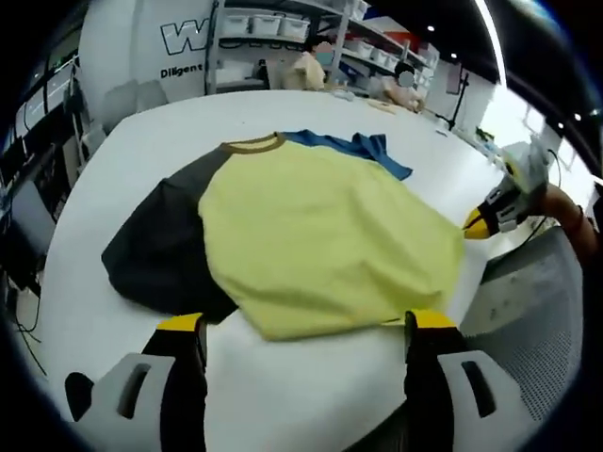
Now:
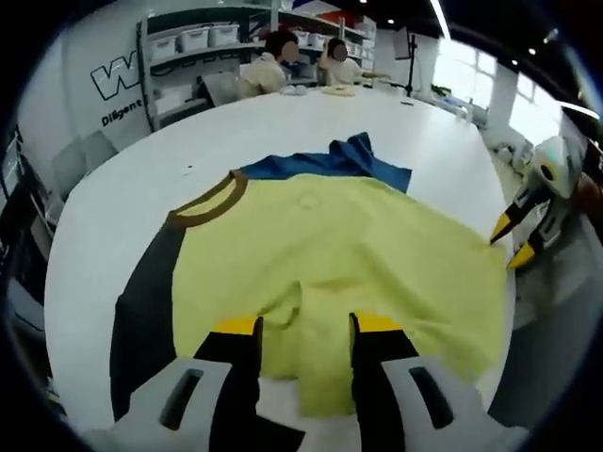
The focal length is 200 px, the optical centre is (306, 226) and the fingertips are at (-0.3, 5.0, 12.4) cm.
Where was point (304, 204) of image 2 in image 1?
[320, 165]
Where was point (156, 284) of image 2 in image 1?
[199, 178]
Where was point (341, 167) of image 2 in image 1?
[357, 151]
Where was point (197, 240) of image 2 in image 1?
[239, 161]
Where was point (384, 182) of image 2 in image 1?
[384, 167]
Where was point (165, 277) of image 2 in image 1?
[207, 176]
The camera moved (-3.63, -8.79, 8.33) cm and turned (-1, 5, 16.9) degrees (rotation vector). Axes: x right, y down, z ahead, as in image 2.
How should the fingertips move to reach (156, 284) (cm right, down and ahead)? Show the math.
Match in image 1: (199, 178)
Lens distortion: too large to triangulate
Depth by eye ≈ 16.5 cm
Right of the camera ≈ -16.1 cm
Down from the camera ≈ 6.4 cm
From the fingertips = (right, down, depth) − fingertips = (-16.1, 6.4, 16.5) − (-0.3, 5.0, 12.4) = (-15.8, 1.4, 4.1) cm
Between the fingers? no
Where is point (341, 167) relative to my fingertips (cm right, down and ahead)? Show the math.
Match in image 1: (357, 151)
Lens distortion: too large to triangulate
Depth by eye ≈ 32.2 cm
Right of the camera ≈ 5.9 cm
Down from the camera ≈ -9.9 cm
From the fingertips = (right, down, depth) − fingertips = (5.9, -9.9, 32.2) − (-0.3, 5.0, 12.4) = (6.2, -14.9, 19.8) cm
Between the fingers? no
